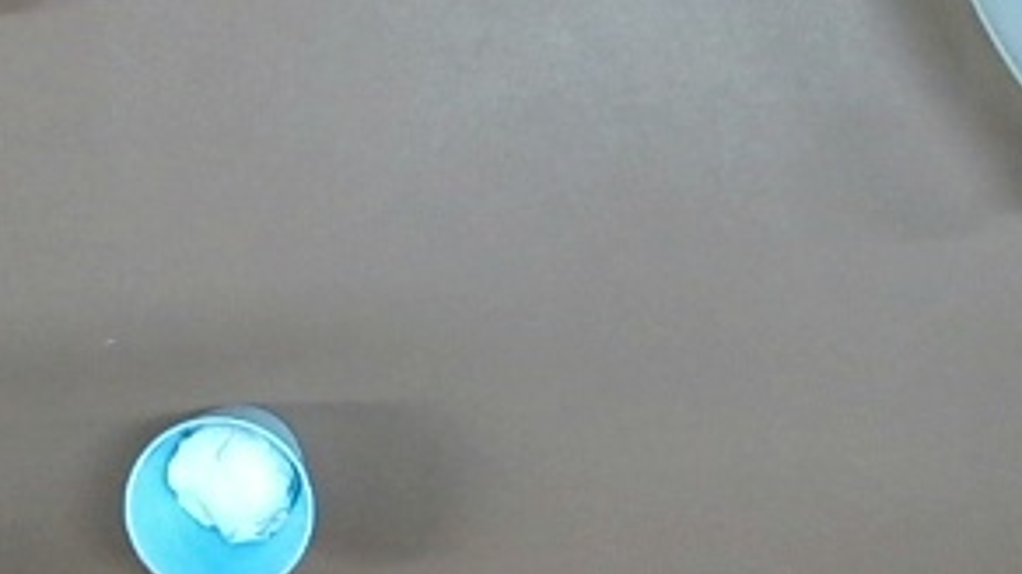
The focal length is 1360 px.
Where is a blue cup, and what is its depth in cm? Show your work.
Pixel: (222, 509)
Endpoints: (130, 538), (306, 479)
Apparent size = √((306 - 130)² + (538 - 479)²) = 186 px
Real size ≈ 7.9 cm
Distance = focal length · real size / apparent size = 1360 · 7.9 / 186 = 57.8 cm
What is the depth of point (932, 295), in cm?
61.1
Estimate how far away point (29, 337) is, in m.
0.620
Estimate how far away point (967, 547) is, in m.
0.633
